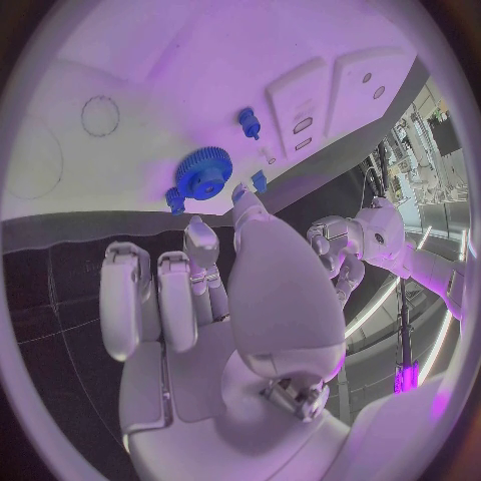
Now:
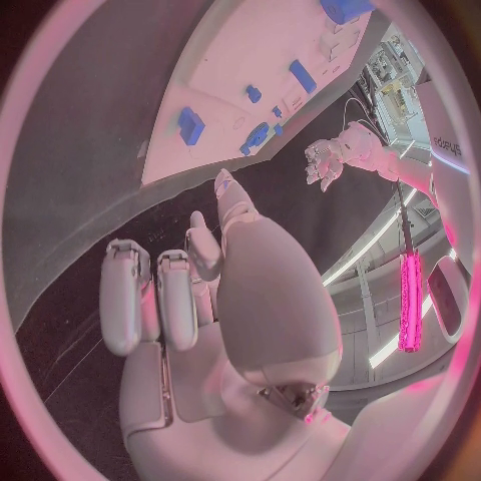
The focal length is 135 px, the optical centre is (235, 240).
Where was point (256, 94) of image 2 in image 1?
moved
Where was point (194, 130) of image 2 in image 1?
moved
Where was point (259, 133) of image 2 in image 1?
[199, 169]
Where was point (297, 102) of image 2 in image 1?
[303, 129]
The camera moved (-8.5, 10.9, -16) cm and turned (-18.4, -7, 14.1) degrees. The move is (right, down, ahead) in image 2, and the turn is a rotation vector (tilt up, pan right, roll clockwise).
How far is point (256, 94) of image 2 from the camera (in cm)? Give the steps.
Same point in image 1: it moved, so can't triangulate
Depth by eye ~ 11.1 cm
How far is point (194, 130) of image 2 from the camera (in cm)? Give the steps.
Same point in image 1: it moved, so can't triangulate
Depth by eye ~ 10.5 cm
